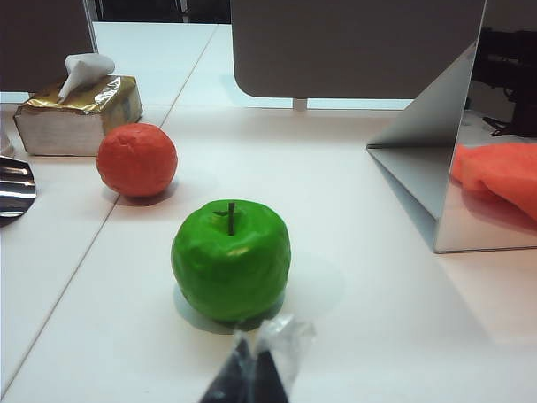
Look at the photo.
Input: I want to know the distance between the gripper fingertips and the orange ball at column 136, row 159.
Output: Approximately 31.2 cm
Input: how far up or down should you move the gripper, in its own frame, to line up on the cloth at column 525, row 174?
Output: Down by 5.8 cm
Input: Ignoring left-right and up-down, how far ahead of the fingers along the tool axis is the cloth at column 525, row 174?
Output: Approximately 22.2 cm
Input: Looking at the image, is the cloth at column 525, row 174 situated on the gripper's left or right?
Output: Right
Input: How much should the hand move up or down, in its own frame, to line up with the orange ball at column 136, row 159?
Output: Down by 7.0 cm
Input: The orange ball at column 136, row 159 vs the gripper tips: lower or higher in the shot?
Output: Higher
